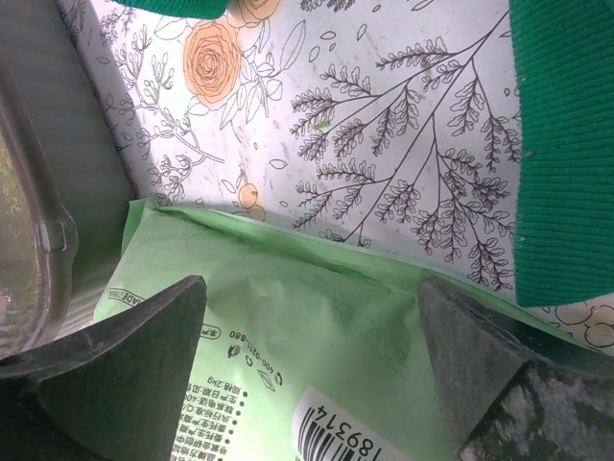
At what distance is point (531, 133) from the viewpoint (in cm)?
9.8

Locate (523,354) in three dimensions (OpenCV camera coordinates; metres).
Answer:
(0.041, 0.024, 0.077)

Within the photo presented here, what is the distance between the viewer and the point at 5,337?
21.5 centimetres

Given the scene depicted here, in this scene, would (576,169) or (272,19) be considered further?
(272,19)

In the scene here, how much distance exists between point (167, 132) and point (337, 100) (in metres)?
0.105

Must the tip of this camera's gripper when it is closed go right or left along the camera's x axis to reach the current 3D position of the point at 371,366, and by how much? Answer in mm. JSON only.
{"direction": "right", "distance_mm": 20}

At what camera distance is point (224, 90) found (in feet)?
0.629

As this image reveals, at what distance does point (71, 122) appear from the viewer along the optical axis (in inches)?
8.67

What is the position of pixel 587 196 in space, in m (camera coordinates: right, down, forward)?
(0.060, -0.007, 0.088)

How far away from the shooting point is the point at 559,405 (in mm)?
64

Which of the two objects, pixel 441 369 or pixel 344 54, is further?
pixel 344 54

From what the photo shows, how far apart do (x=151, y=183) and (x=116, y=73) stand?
6.6 centimetres

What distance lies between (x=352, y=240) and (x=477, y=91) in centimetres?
7.0

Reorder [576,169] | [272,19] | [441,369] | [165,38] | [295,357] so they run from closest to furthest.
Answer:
1. [576,169]
2. [441,369]
3. [295,357]
4. [272,19]
5. [165,38]

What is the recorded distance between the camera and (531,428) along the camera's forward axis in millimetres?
72

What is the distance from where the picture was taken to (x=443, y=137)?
138mm

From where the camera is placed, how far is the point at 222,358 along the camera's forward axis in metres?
0.152

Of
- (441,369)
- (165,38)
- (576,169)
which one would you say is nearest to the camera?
(576,169)

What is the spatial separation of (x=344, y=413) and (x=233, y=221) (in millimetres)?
97

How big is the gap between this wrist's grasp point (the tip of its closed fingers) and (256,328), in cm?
2.6

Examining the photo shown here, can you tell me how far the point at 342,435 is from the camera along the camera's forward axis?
0.132 meters

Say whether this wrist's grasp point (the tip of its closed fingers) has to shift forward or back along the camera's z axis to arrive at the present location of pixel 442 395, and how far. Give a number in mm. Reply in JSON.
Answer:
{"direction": "back", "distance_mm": 27}

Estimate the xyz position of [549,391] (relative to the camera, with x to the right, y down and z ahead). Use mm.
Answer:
(40, 26, 67)

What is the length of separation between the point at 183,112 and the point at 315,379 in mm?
146

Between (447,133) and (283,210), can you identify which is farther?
(283,210)

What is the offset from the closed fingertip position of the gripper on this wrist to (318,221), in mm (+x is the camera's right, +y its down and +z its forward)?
(3, -24, 25)
